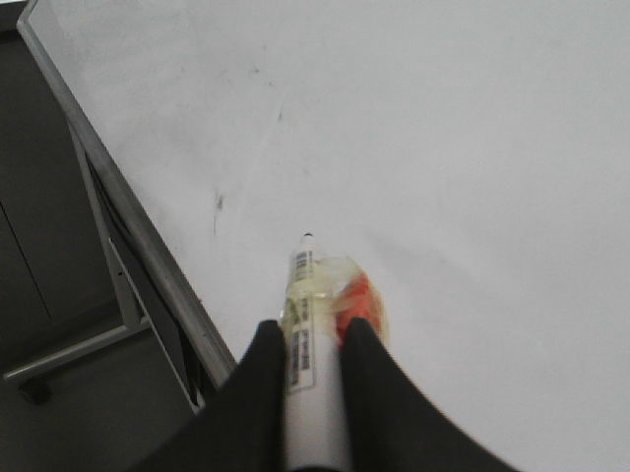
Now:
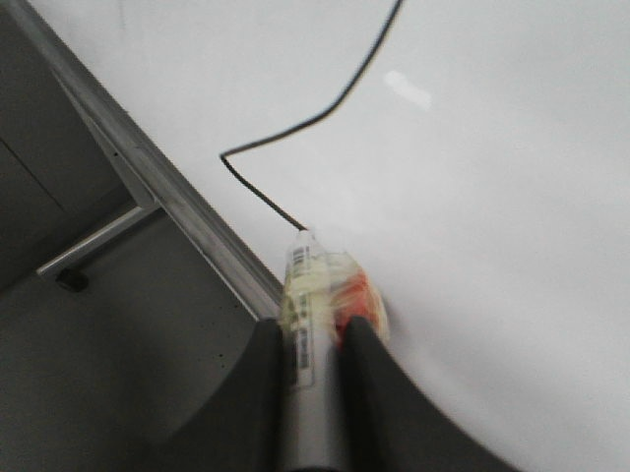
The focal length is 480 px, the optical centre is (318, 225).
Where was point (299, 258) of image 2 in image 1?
moved
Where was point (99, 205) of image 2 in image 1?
[86, 317]
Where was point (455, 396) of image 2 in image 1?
out of view
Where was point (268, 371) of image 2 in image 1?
on the gripper
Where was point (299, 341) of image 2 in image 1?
moved
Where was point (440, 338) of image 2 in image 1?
out of view
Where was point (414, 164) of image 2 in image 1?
hidden
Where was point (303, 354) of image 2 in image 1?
moved
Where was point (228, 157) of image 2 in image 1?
hidden
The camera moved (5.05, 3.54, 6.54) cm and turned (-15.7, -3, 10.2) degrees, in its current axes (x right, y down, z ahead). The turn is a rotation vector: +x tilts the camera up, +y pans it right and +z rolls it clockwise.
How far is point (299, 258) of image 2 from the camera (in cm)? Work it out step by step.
In image 1: it moved, so can't triangulate
Depth by eye ≈ 14.3 cm
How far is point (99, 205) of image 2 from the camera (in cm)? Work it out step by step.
In image 1: (86, 317)
Lens distortion: small
Without the rotation = (86, 317) rotated by (15.7, 3, -10.2) degrees = (129, 220)
Shift in x = 129 - 99 = 30 px
Pixels from centre = 129 - 318 = -189 px
Depth = (focal length × move right - pixels from centre × move ahead) / shift = (480 × 5.05 - (-189) × 6.54) / 30 = (2424 - (-1236.06)) / 30 = 3660.06 / 30 = 122.0 cm
